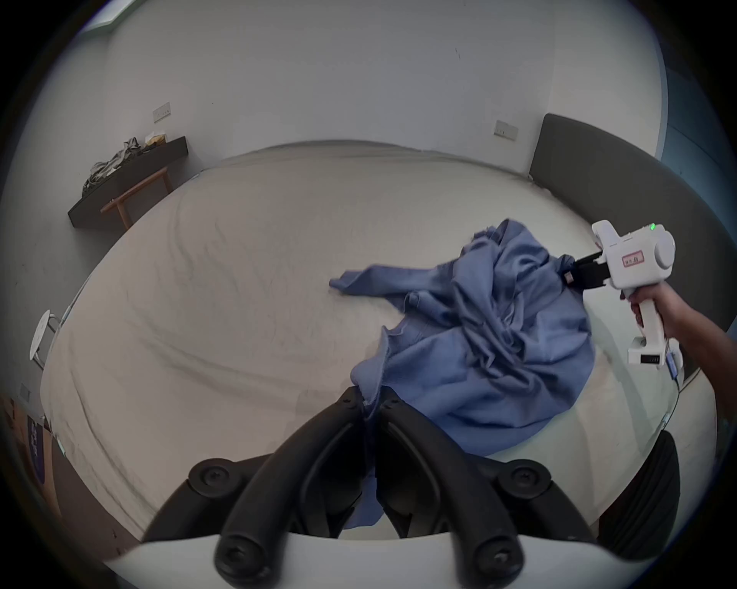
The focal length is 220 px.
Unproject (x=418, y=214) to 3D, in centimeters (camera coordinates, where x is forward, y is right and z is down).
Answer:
(43.7, 10.7, -17.4)

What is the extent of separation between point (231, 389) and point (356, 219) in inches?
13.62

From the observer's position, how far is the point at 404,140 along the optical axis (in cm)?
102.3

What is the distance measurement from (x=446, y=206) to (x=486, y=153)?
40.15 inches

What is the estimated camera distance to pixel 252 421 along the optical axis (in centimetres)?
16.2

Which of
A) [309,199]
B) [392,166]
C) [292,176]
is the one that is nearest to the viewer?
[309,199]

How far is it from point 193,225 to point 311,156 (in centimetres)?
61.4

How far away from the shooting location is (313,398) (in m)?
0.184

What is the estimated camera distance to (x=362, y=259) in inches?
12.64

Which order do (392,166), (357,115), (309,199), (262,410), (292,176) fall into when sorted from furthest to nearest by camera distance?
(357,115)
(392,166)
(292,176)
(309,199)
(262,410)

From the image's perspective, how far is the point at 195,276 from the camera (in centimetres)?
28.2

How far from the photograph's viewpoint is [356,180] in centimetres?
56.5

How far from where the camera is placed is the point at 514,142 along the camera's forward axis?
955mm

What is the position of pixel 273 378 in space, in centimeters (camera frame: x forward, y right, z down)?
(19.4, -9.4, 8.2)

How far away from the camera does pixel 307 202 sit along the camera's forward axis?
0.454 m

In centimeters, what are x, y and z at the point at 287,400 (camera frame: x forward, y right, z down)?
(18.1, -7.6, 9.8)

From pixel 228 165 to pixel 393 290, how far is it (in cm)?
113.7

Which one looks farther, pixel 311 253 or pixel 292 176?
pixel 292 176

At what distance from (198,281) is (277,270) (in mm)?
139

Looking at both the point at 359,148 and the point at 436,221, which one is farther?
the point at 359,148

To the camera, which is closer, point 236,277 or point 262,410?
point 262,410

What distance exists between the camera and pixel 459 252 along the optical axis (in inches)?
13.80

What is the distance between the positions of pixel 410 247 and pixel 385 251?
46 millimetres
